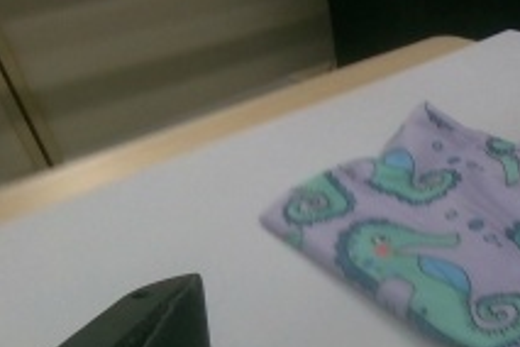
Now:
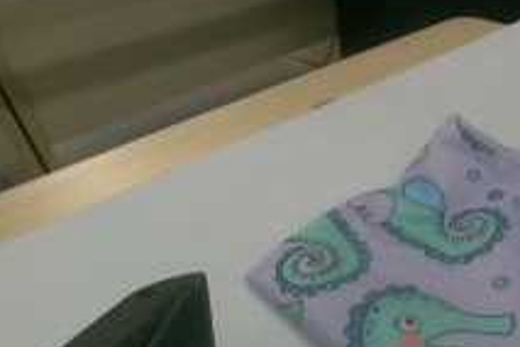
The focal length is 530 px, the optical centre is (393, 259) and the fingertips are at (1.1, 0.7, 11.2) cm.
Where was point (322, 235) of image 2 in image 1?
[318, 188]
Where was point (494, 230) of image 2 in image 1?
[450, 183]
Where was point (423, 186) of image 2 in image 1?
[399, 156]
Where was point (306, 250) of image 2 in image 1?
[306, 197]
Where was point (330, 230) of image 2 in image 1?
[325, 185]
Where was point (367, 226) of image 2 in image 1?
[353, 182]
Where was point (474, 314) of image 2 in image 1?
[430, 234]
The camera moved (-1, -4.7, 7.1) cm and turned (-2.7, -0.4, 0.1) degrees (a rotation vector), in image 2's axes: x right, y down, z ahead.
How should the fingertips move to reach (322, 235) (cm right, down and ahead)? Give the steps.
Same point in image 1: (318, 188)
Lens distortion: small
Corrected for the turn = (318, 188) rotated by (2.7, 0.4, -0.1) degrees = (321, 163)
Shift in y = 163 - 235 = -72 px
Pixels from centre = 163 - 259 = -96 px
Depth = (focal length × move down - pixels from centre × move ahead) / shift = (530 × (-4.7) - (-96) × 7.1) / (-72) = (-2491 - (-681.6)) / (-72) = -1809.4 / (-72) = 25.1 cm
Right of the camera = (x - centre x) × depth / focal length = (322 - 393) × 25.1 / 530 = -3.4 cm
Down from the camera = (y - centre y) × depth / focal length = (235 - 259) × 25.1 / 530 = -1.1 cm
From the fingertips = (right, down, depth) - fingertips = (-3.4, -1.1, 25.1) - (1.1, 0.7, 11.2) = (-4.5, -1.8, 13.9) cm
Between the fingers? no
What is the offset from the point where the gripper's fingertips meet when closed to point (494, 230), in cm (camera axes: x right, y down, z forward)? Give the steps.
Same point in image 1: (450, 183)
Lens distortion: small
Corrected for the turn = (450, 183) rotated by (2.7, 0.4, -0.1) degrees = (454, 157)
Shift in y = 157 - 230 = -73 px
Pixels from centre = 157 - 259 = -102 px
Depth = (focal length × move down - pixels from centre × move ahead) / shift = (530 × (-4.7) - (-102) × 7.1) / (-73) = (-2491 - (-724.2)) / (-73) = -1766.8 / (-73) = 24.2 cm
Right of the camera = (x - centre x) × depth / focal length = (494 - 393) × 24.2 / 530 = 4.6 cm
Down from the camera = (y - centre y) × depth / focal length = (230 - 259) × 24.2 / 530 = -1.3 cm
From the fingertips = (right, down, depth) - fingertips = (4.6, -1.3, 24.2) - (1.1, 0.7, 11.2) = (3.5, -2.0, 13.0) cm
Between the fingers? no
